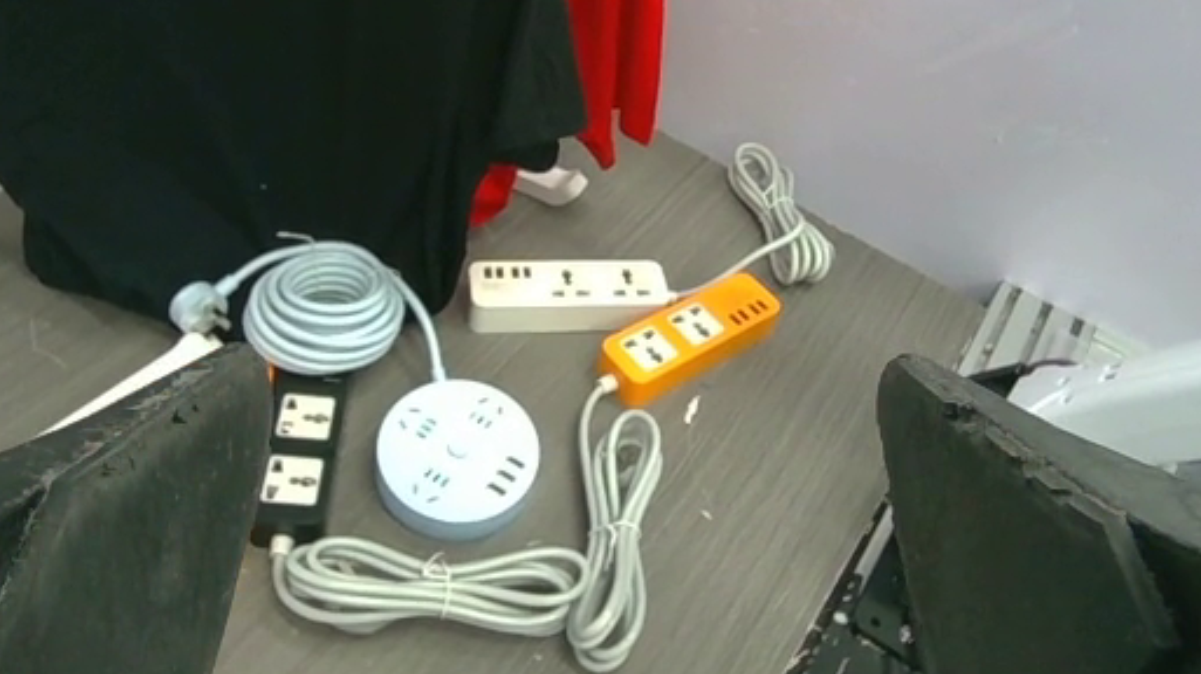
Measuring horizontal pixel position from the image's left edge, is the orange strip farther from that edge than the round socket? -> yes
Which way would you flick the orange strip, left or right from the camera's view, to shrink its gap to the round socket? -> left
Sliding a ruler held flat across the picture from its bottom edge upward, which of the orange strip or the round socket does the ruler reach first? -> the round socket
Measuring in pixels up from the bottom edge of the photo, is the orange strip at a lesser height than the round socket? -> no
